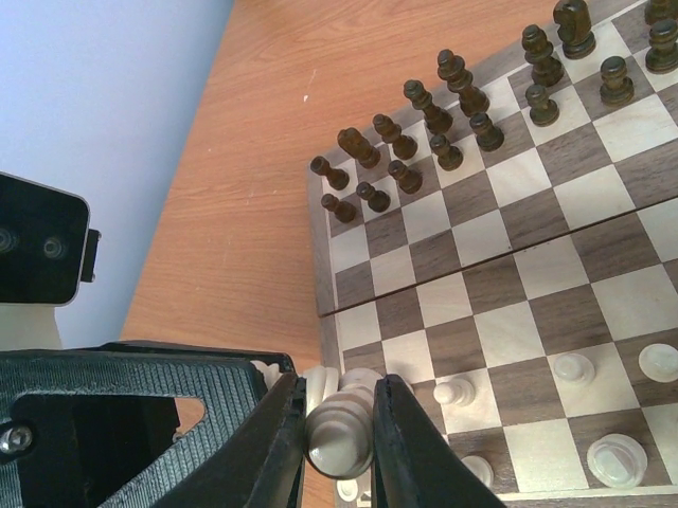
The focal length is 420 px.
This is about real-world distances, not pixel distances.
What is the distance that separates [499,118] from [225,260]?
295 mm

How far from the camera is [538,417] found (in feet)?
0.662

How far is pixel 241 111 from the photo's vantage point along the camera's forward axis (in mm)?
510

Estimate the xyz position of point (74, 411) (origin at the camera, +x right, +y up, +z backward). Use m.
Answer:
(-0.078, -0.047, -0.120)

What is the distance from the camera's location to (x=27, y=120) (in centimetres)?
48.6

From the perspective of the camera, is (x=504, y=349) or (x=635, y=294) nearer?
(x=635, y=294)

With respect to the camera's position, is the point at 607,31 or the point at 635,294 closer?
the point at 635,294

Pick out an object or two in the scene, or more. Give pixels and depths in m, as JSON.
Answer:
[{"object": "small brown-and-cream checked wooden board", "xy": [535, 265], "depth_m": 0.224}]

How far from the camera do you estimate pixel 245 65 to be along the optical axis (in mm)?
542

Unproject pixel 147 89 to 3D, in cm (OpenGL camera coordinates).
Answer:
(-27.7, 23.6, -59.6)

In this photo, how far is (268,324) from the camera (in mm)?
368

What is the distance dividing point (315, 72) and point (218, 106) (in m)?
0.172

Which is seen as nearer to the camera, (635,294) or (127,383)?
(127,383)

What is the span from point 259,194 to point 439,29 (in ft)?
0.753

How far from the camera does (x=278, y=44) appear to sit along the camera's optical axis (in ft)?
1.667

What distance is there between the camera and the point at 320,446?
8.3 cm

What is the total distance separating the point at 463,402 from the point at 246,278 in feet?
0.818

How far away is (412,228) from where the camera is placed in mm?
278
